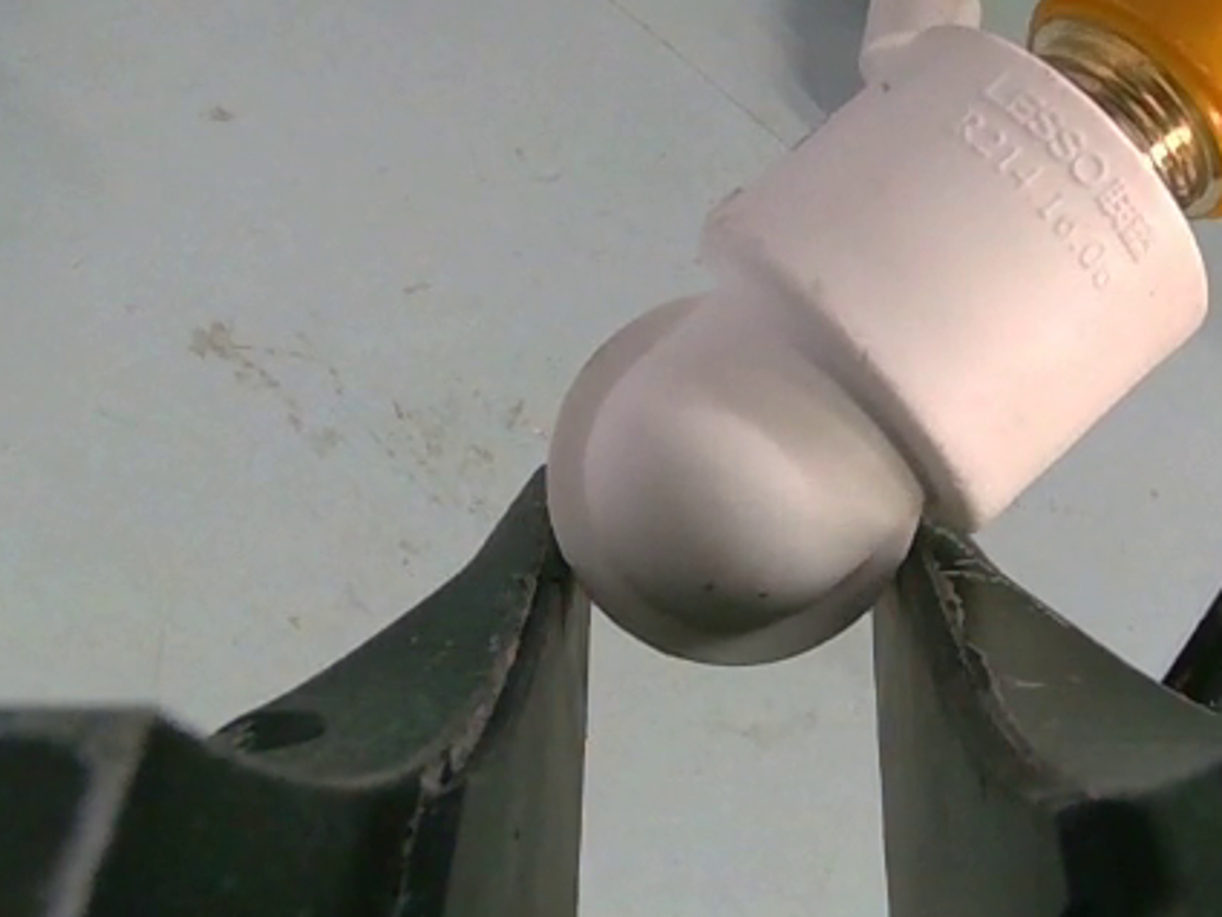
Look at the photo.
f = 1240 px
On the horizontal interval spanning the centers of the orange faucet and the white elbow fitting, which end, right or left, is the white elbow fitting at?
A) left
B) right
A) left
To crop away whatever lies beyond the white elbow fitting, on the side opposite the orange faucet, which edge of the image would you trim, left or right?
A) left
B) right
A) left
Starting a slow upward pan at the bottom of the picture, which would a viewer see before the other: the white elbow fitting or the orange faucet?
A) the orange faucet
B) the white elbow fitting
B) the white elbow fitting
